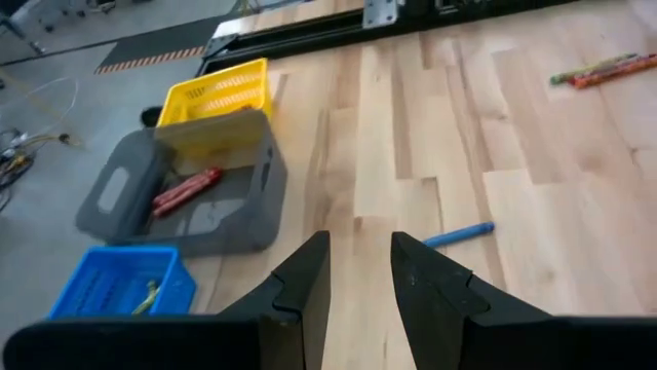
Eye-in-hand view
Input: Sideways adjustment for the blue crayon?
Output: Probably 4.7 in to the right.
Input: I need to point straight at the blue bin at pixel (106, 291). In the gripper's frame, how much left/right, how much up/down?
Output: It's 9.6 in to the left and 6.4 in down in the gripper's frame.
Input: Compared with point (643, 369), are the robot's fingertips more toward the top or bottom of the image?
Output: The robot's fingertips are closer to the top edge than point (643, 369).
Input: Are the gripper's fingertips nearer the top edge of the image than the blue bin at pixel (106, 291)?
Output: Yes.
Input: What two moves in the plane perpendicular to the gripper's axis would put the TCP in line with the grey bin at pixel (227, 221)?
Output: In gripper coordinates, pointing the fingers straight at the grey bin at pixel (227, 221) calls for a shift of 4.0 in to the left and 2.8 in down.
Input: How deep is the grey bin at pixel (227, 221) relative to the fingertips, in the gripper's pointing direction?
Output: Close to 6.6 in.
